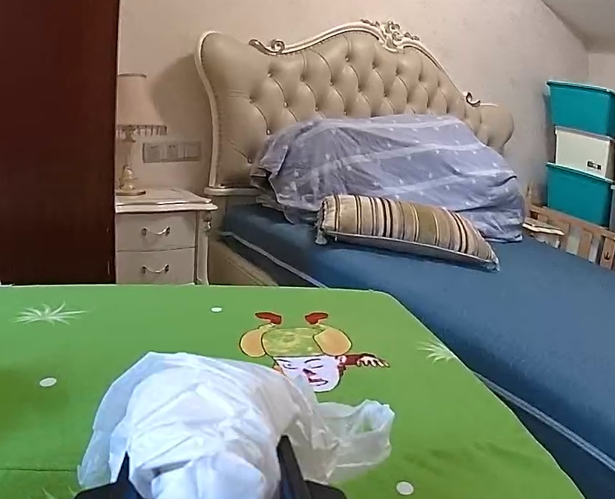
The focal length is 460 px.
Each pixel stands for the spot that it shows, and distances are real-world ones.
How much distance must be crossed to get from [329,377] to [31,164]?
631mm

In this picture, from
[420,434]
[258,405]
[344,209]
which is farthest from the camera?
[344,209]

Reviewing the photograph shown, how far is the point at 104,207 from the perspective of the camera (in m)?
0.748

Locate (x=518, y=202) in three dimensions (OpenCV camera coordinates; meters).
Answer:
(1.063, -0.272, 2.121)

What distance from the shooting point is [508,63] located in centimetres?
289.5

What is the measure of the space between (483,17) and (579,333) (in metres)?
2.609

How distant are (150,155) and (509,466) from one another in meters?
1.912

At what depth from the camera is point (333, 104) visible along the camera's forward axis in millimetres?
2157

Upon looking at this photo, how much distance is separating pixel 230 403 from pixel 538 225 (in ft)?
10.912

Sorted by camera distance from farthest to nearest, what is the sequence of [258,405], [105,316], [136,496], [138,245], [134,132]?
[134,132] → [138,245] → [105,316] → [258,405] → [136,496]

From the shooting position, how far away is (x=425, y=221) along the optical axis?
1.364 m

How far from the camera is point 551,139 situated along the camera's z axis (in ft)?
10.453

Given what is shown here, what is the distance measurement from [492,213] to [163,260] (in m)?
1.439

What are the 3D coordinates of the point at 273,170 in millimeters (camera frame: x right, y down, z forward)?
(-120, -295, 1702)

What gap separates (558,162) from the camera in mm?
3088

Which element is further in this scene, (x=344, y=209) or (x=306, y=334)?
(x=344, y=209)

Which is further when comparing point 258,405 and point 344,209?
point 344,209

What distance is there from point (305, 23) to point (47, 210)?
6.046ft

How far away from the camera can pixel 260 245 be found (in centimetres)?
167.2

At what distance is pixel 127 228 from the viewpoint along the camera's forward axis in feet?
5.133

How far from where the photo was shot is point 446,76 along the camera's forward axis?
252.1cm

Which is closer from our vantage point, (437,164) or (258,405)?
(258,405)

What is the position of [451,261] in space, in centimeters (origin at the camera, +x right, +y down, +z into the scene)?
(43.8, 2.2, 134.7)
